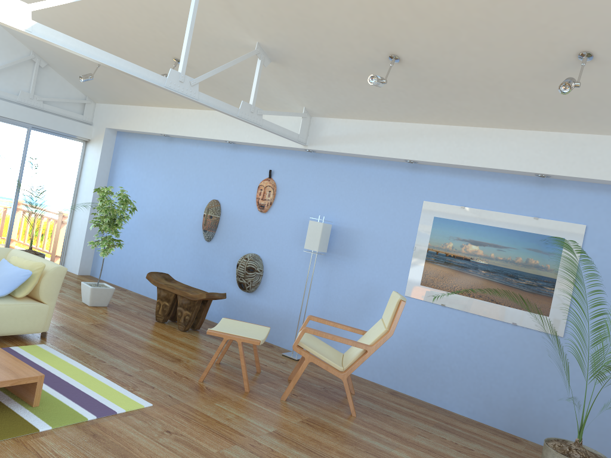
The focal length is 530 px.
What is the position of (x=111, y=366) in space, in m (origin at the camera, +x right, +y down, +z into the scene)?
(-1.55, 1.10, 4.23)

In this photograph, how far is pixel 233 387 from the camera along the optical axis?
169 inches

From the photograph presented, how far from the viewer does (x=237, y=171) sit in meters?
6.50

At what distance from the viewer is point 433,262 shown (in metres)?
5.00

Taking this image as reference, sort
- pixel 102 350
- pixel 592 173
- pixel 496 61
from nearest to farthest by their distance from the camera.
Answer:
pixel 496 61 < pixel 592 173 < pixel 102 350

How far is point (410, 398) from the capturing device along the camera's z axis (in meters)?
4.95

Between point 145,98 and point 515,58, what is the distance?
4.90m

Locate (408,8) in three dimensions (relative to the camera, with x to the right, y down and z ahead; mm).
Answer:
(727, -1557, 3737)

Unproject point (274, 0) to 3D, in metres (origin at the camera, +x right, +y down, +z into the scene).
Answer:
(-0.25, -1.82, 4.22)

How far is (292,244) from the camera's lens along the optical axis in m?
5.94

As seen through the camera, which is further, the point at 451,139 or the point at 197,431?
the point at 451,139

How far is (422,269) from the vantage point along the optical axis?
5059 millimetres

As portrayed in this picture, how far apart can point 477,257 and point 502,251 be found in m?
0.23

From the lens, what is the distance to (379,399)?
15.5ft

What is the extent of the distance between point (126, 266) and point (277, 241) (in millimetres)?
2666

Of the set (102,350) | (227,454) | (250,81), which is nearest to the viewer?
(227,454)

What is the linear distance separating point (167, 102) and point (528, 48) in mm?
4648

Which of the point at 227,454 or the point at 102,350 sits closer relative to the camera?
the point at 227,454

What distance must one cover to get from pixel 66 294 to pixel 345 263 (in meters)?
3.45

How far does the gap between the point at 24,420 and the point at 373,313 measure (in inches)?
127

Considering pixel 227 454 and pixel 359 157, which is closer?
pixel 227 454

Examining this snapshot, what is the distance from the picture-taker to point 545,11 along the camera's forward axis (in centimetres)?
331

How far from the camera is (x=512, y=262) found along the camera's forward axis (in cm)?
461
